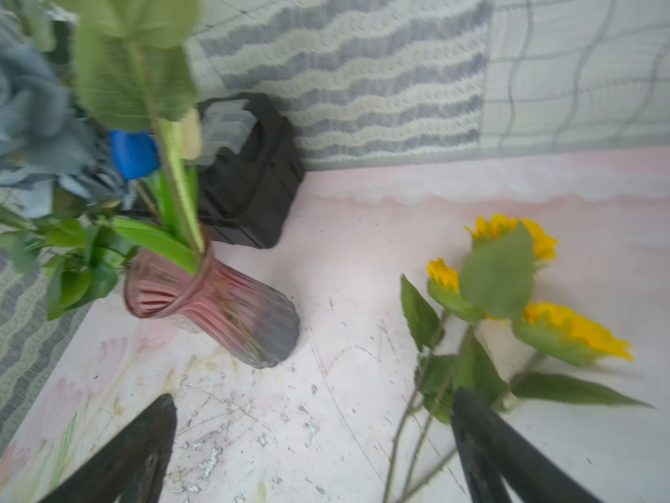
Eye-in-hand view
Prompt: A person faces the camera. To push the sprig at (x=577, y=331) toward the pink vase at (x=216, y=314), which way should they slide it, their right or left?
Response: Right

Prompt: Suppose the image is mirrored so that its left and right trade places. Is the pink vase at (x=216, y=314) then on the right or left side?
Response: Right

Prompt: Would an arrow drawn from the gripper pointing toward the sprig at (x=577, y=331) aim to the left or right?
Response: Right

